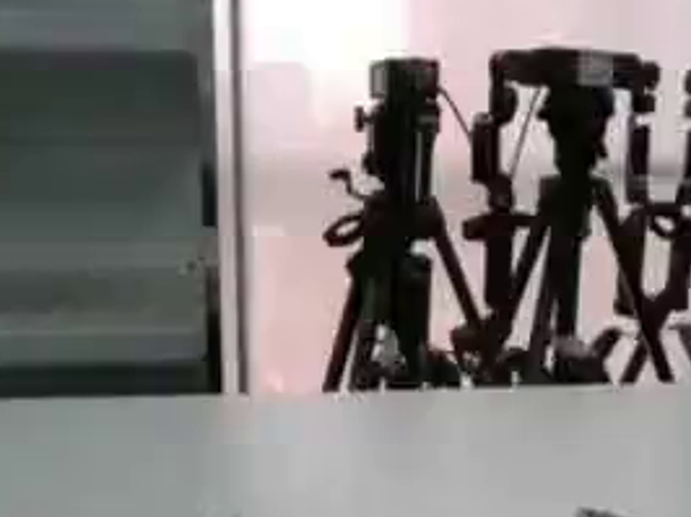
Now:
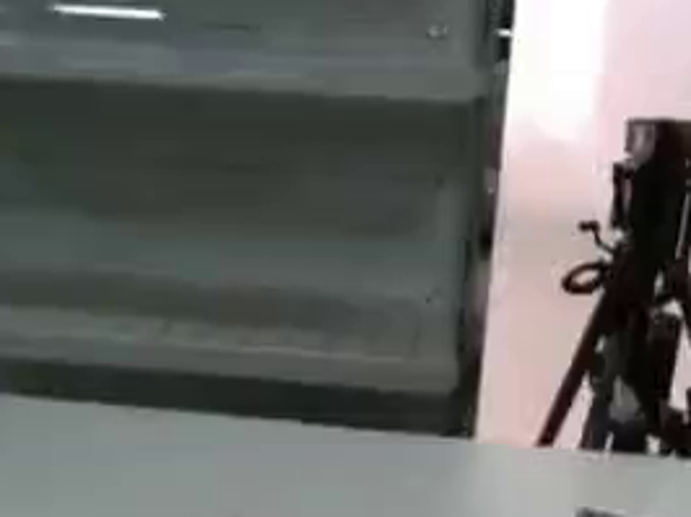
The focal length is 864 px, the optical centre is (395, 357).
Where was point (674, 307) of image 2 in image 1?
[421, 248]
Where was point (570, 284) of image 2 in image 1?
[331, 236]
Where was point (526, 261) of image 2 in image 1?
[291, 217]
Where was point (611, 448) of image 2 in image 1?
[386, 388]
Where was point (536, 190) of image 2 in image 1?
[294, 145]
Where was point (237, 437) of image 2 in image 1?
out of view
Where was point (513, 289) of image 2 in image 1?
[281, 248]
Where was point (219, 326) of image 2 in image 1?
out of view
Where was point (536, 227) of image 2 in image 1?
[298, 182]
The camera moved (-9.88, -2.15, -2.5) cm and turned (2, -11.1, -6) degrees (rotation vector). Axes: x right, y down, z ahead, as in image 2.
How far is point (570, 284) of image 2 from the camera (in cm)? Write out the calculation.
Match in image 1: (331, 236)
Lens distortion: small
Without the rotation = (331, 236) rotated by (-2, 11.1, 6) degrees = (510, 269)
Shift in x = 510 - 570 = -60 px
Pixels from centre = 510 - 395 = 115 px
Depth = (focal length * move right - pixels from centre * move ahead) / shift = (864 * (-9.88) - 115 * (-2.5)) / (-60) = (-8536.32 - (-287.5)) / (-60) = -8248.82 / (-60) = 137.5 cm
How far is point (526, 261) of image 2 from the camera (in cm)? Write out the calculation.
Match in image 1: (291, 217)
Lens distortion: small
Without the rotation = (291, 217) rotated by (-2, 11.1, 6) degrees = (472, 247)
Shift in x = 472 - 526 = -54 px
Pixels from centre = 472 - 395 = 77 px
Depth = (focal length * move right - pixels from centre * move ahead) / shift = (864 * (-9.88) - 77 * (-2.5)) / (-54) = (-8536.32 - (-192.5)) / (-54) = -8343.82 / (-54) = 154.5 cm
